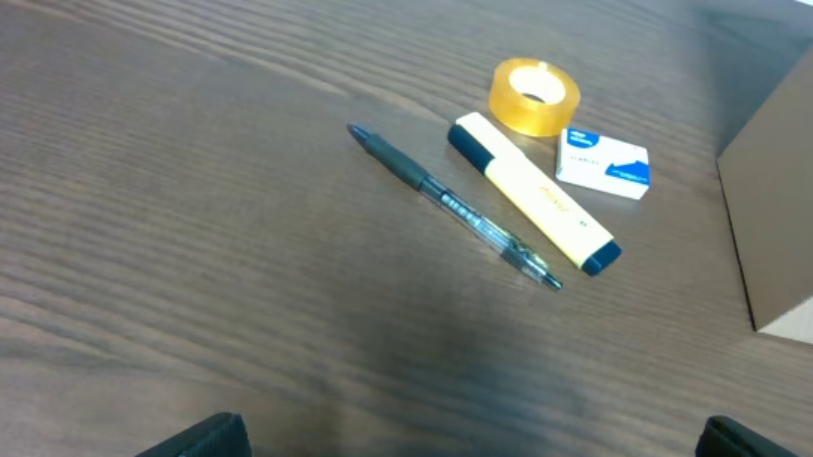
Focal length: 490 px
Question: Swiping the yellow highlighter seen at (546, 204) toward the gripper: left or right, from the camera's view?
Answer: left

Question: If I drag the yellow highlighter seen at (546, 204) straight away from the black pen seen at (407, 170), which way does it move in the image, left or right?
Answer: right

